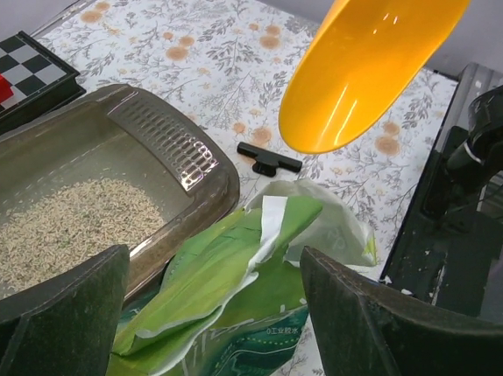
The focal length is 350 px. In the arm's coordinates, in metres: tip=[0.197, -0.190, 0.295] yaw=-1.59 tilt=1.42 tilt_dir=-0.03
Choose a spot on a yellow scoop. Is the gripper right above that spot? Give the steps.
Yellow scoop: at (370, 47)
Spot straight below the gripper: (212, 279)
Gap right in the image ≈ 0.078 m
Gap up in the image ≈ 0.107 m
Image right, in the arm's axes = (cos(yaw), sin(yaw)) = (cos(-1.59), sin(-1.59)) = (-0.019, -1.000)
Image up, in the arm's axes = (-sin(yaw), cos(yaw)) = (1.000, -0.019)
Move = gap right × image right + gap up × image up = 0.078 × (-0.019, -1.000) + 0.107 × (1.000, -0.019) = (0.106, -0.080) m
New position = tip + move = (0.197, -0.190) + (0.106, -0.080) = (0.303, -0.270) m
Length of the move = √(0.106² + (-0.080)²) = 0.133 m
Lined up (within 0.02 m)? 0.133 ≥ 0.02, so no
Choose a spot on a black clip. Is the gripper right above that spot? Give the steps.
Black clip: at (269, 161)
Spot straight below the gripper: (212, 279)
Gap right in the image ≈ 0.088 m
Gap up in the image ≈ 0.264 m
Image right, in the arm's axes = (cos(yaw), sin(yaw)) = (cos(-1.59), sin(-1.59)) = (-0.019, -1.000)
Image up, in the arm's axes = (-sin(yaw), cos(yaw)) = (1.000, -0.019)
Move = gap right × image right + gap up × image up = 0.088 × (-0.019, -1.000) + 0.264 × (1.000, -0.019) = (0.262, -0.093) m
New position = tip + move = (0.197, -0.190) + (0.262, -0.093) = (0.459, -0.283) m
Length of the move = √(0.262² + (-0.093)²) = 0.278 m
Lined up (within 0.02 m)? 0.278 ≥ 0.02, so no
